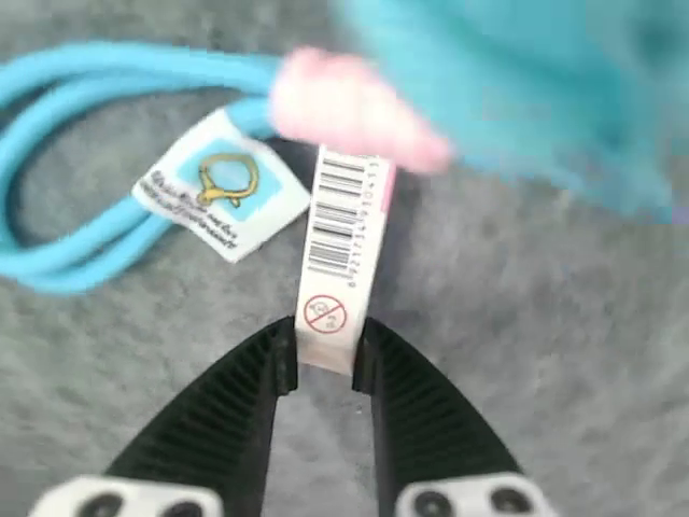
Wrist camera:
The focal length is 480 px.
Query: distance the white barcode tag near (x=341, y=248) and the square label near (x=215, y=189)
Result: ~3 cm.
